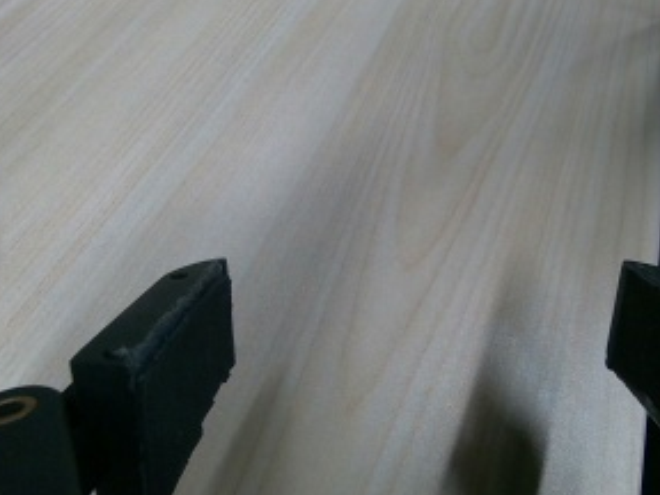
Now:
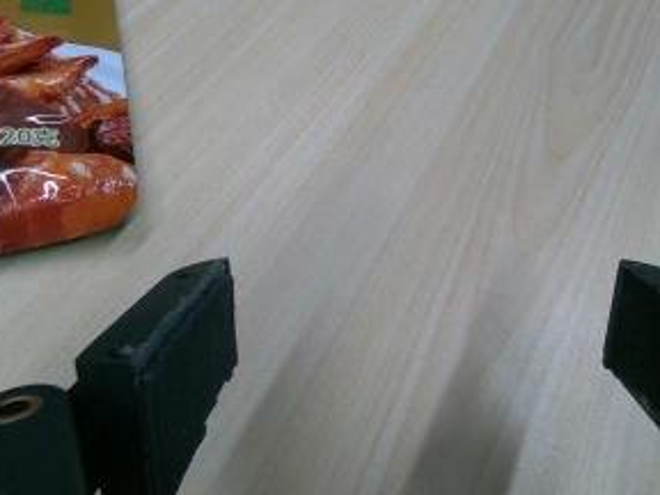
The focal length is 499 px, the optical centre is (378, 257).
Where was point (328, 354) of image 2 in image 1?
hidden
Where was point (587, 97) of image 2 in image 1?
[484, 81]
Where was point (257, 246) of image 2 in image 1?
[106, 285]
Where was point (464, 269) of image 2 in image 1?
[340, 288]
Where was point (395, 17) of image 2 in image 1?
[273, 11]
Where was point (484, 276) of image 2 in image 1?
[363, 293]
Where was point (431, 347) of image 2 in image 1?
[300, 380]
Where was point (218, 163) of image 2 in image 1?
[66, 195]
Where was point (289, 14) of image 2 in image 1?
[154, 19]
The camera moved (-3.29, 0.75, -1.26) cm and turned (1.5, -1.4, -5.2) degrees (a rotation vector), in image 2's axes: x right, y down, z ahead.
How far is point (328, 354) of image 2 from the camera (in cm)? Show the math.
In image 1: hidden, so can't triangulate
Estimated depth: about 12.8 cm
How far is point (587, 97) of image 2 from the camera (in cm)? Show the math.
In image 1: (484, 81)
Lens distortion: small
Corrected for the turn = (484, 81) rotated by (-1.5, 1.4, 5.2) degrees = (511, 105)
Parallax in x = 511 - 587 = -76 px
Pixels from centre = 511 - 378 = 133 px
Depth = (focal length * move right - pixels from centre * move ahead) / parallax = (499 * (-3.29) - 133 * (-1.26)) / (-76) = (-1641.71 - (-167.58)) / (-76) = -1474.13 / (-76) = 19.4 cm
